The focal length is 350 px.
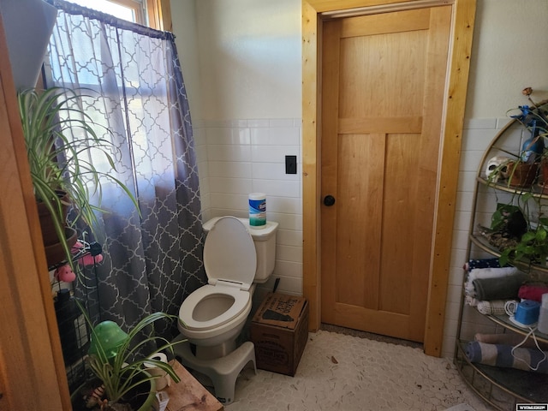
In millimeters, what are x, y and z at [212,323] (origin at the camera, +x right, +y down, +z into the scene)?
(-313, 602, 1784)

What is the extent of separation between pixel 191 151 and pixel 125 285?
85cm

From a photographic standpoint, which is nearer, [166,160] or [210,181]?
[166,160]

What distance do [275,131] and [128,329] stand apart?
4.60 feet

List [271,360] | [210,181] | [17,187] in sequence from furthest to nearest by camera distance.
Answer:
1. [210,181]
2. [271,360]
3. [17,187]

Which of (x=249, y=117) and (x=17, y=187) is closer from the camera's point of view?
(x=17, y=187)

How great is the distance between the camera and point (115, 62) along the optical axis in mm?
1641

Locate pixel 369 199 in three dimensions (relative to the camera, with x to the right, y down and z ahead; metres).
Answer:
(0.60, -0.03, 2.19)

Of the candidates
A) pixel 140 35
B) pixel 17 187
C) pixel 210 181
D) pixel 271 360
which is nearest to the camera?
pixel 17 187

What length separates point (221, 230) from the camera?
7.18ft

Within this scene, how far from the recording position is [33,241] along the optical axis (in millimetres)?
679

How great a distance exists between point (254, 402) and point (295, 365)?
0.31 metres

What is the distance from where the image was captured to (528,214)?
1.76 m

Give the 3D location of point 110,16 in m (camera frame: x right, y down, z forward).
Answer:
(-0.73, -0.84, 1.56)

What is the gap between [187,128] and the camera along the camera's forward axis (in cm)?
207

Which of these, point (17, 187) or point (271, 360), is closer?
point (17, 187)

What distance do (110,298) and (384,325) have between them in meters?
1.71

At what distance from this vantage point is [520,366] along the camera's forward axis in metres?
1.80

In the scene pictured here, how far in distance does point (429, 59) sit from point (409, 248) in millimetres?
1099

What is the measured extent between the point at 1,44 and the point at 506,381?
2.33 m

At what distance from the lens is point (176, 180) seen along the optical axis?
6.80 feet

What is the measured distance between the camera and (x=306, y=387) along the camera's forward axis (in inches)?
76.9

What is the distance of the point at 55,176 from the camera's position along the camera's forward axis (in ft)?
3.50
